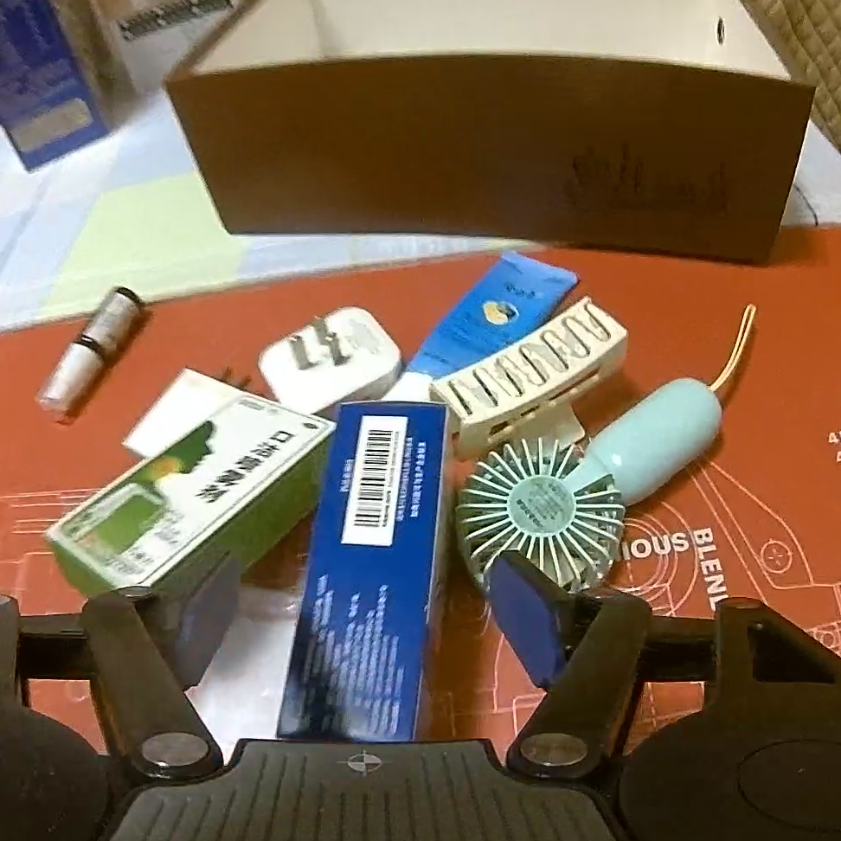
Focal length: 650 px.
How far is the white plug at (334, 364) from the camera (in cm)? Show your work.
Real span ≈ 5.9 cm
Edges: (274, 396), (389, 336)
Span in pixels = √((389 − 274)² + (396 − 336)²) = 130 px
Distance = focal length × real span ÷ span in pixels = 650 × 5.9 ÷ 130 = 29.5 cm
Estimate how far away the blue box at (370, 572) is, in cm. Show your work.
Real span ≈ 4.0 cm
Edges: (307, 564), (438, 581)
Span in pixels = √((438 − 307)² + (581 − 564)²) = 132 px
Distance = focal length × real span ÷ span in pixels = 650 × 4.0 ÷ 132 = 19.7 cm
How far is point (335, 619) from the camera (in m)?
0.181
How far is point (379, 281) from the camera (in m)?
0.357
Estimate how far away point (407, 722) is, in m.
0.161
